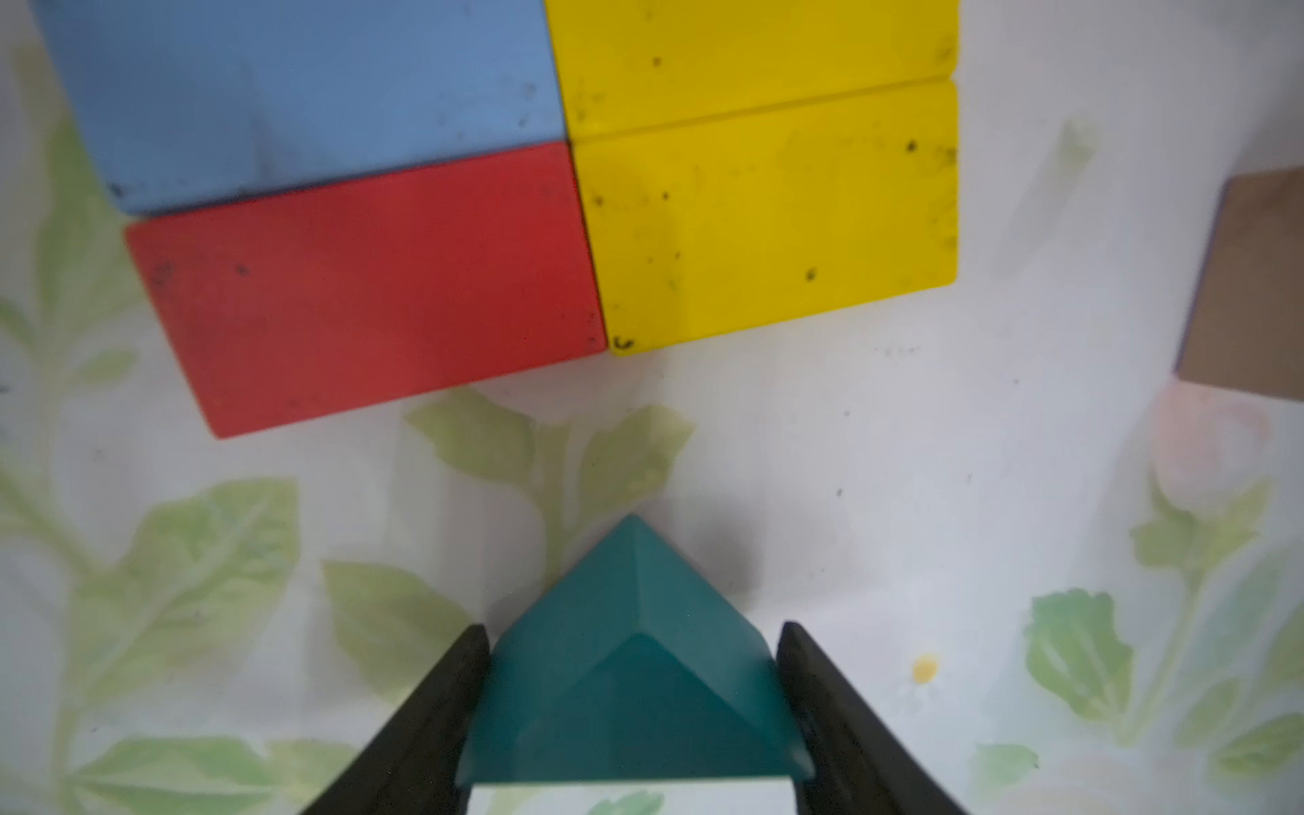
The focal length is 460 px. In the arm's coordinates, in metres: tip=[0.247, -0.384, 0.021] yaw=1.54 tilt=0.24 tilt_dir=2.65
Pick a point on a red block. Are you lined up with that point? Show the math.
Red block: at (346, 295)
Spot straight below the gripper: (638, 652)
Offset right in the picture ≈ -0.043 m
Offset up in the picture ≈ 0.070 m
Picture right, in the arm's axes = (cos(yaw), sin(yaw)) = (cos(1.54), sin(1.54)) = (0.031, 1.000)
Picture up, in the arm's axes = (-sin(yaw), cos(yaw)) = (-1.000, 0.031)
Move = offset right × picture right + offset up × picture up = -0.043 × (0.031, 1.000) + 0.070 × (-1.000, 0.031) = (-0.071, -0.041) m
Goal = tip + move = (0.247, -0.384) + (-0.071, -0.041) = (0.176, -0.425) m
Distance to move = √((-0.071)² + (-0.041)²) = 0.082 m
Lined up (within 0.02 m)? 0.082 ≥ 0.02, so no
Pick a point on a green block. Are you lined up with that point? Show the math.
Green block: at (631, 686)
Spot straight below the gripper: (638, 652)
Offset right in the picture ≈ -0.003 m
Offset up in the picture ≈ 0.015 m (measured parallel to the ground, though from here the point appears below the landing spot)
Picture right, in the arm's axes = (cos(yaw), sin(yaw)) = (cos(1.54), sin(1.54)) = (0.031, 1.000)
Picture up, in the arm's axes = (-sin(yaw), cos(yaw)) = (-1.000, 0.031)
Move = offset right × picture right + offset up × picture up = -0.003 × (0.031, 1.000) + 0.015 × (-1.000, 0.031) = (-0.015, -0.003) m
Goal = tip + move = (0.247, -0.384) + (-0.015, -0.003) = (0.232, -0.387) m
Distance to move = √((-0.015)² + (-0.003)²) = 0.015 m
Lined up (within 0.02 m)? 0.015 < 0.02, so yes
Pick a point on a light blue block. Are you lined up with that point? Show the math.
Light blue block: at (228, 97)
Spot straight below the gripper: (638, 652)
Offset right in the picture ≈ -0.055 m
Offset up in the picture ≈ 0.093 m
Picture right, in the arm's axes = (cos(yaw), sin(yaw)) = (cos(1.54), sin(1.54)) = (0.031, 1.000)
Picture up, in the arm's axes = (-sin(yaw), cos(yaw)) = (-1.000, 0.031)
Move = offset right × picture right + offset up × picture up = -0.055 × (0.031, 1.000) + 0.093 × (-1.000, 0.031) = (-0.095, -0.052) m
Goal = tip + move = (0.247, -0.384) + (-0.095, -0.052) = (0.152, -0.436) m
Distance to move = √((-0.095)² + (-0.052)²) = 0.108 m
Lined up (within 0.02 m)? 0.108 ≥ 0.02, so no
